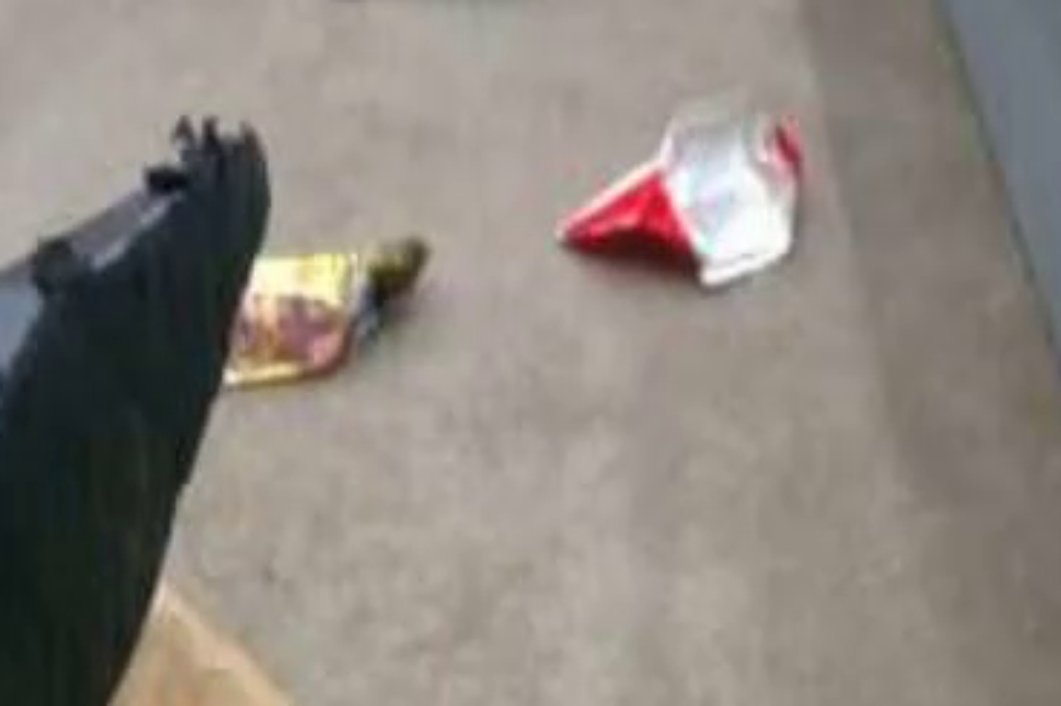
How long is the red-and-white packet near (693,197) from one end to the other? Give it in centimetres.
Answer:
End to end, the red-and-white packet near (693,197) spans about 12.6 centimetres.
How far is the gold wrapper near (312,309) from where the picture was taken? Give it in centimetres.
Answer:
Along the camera's viewing axis, the gold wrapper near (312,309) is 76.9 centimetres out.
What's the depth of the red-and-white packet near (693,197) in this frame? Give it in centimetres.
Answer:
In camera coordinates, the red-and-white packet near (693,197) has a depth of 85.0 centimetres.
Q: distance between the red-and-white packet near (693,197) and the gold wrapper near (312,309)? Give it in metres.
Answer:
The gold wrapper near (312,309) lies at a distance from the red-and-white packet near (693,197) of about 0.226 metres.
